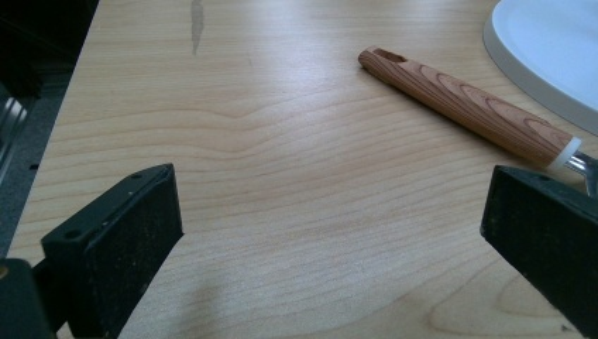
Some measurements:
Identify the striped brown wooden handle and give its position relative to the camera as x, y, z in cm, using the axes x right, y up, z backward. (8.6, 3.3, -15.8)
